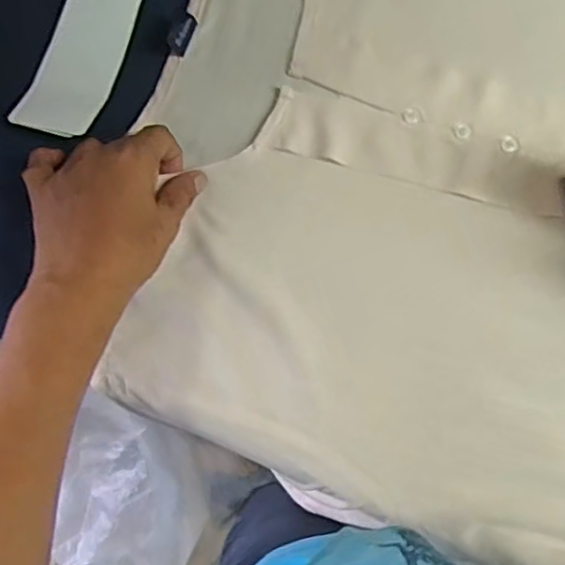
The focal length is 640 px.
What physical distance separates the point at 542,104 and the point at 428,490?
252mm

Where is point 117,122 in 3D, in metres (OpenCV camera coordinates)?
(-0.102, -0.100, 0.401)

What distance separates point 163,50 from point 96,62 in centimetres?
4.3

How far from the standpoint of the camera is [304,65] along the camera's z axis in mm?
415

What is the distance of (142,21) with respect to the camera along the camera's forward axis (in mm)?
419

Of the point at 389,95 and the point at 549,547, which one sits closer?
the point at 549,547

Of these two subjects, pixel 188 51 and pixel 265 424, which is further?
pixel 188 51

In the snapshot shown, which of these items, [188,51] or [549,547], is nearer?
[549,547]

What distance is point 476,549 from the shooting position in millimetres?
369

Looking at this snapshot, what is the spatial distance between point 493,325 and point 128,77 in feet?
0.91

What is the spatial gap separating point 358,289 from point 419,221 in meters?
0.06

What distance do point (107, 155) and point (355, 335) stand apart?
177 mm

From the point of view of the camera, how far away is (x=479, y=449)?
0.38 metres

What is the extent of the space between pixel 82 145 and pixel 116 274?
10.2 centimetres

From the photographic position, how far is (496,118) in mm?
406

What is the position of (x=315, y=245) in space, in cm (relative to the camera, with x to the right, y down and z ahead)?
(2.0, -2.3, 39.6)

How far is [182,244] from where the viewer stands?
396 millimetres

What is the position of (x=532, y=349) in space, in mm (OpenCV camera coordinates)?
(152, 40, 389)

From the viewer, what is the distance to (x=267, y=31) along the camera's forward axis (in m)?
0.42

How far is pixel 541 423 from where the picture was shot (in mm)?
380

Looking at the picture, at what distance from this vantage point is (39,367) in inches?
11.63
